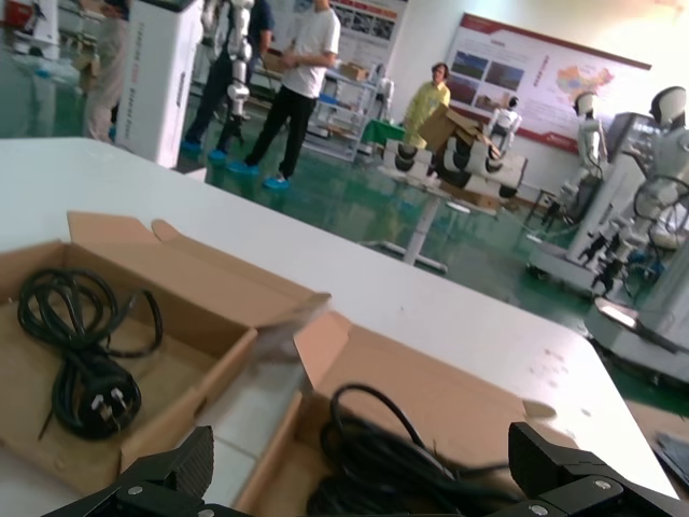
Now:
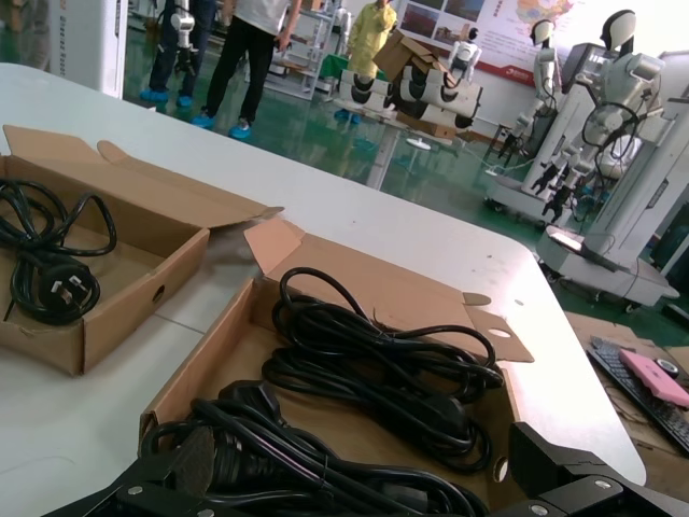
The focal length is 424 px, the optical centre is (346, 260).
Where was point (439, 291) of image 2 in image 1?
[498, 400]
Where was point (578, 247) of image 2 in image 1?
[632, 323]
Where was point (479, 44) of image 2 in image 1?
[519, 112]
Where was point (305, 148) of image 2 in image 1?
[344, 206]
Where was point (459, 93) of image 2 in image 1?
[503, 164]
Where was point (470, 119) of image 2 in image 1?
[515, 189]
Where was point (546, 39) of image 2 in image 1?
[589, 110]
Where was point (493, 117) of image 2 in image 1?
[534, 182]
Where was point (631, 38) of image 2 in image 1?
[682, 113]
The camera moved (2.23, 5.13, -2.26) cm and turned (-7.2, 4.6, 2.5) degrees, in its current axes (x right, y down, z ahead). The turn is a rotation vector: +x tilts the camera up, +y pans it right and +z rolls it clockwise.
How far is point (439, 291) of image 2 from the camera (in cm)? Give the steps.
Match in image 1: (498, 400)
Lens distortion: small
With the camera's turn undone = (498, 400) rotated by (7.2, -4.6, -2.5) degrees = (461, 335)
Disparity in y = 335 - 291 = 44 px
Pixels from centre = 335 - 260 = 75 px
Depth = (focal length * move down - pixels from centre * move ahead) / disparity = (424 * 5.13 - 75 * (-2.26)) / 44 = (2175.12 - (-169.5)) / 44 = 2344.62 / 44 = 53.3 cm
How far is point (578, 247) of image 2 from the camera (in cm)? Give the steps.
Match in image 1: (632, 323)
Lens distortion: small
With the camera's turn undone = (632, 323) rotated by (7.2, -4.6, -2.5) degrees = (584, 256)
Disparity in y = 256 - 247 = 9 px, too small to triangulate
Estimated depth ≈ 201.6 cm
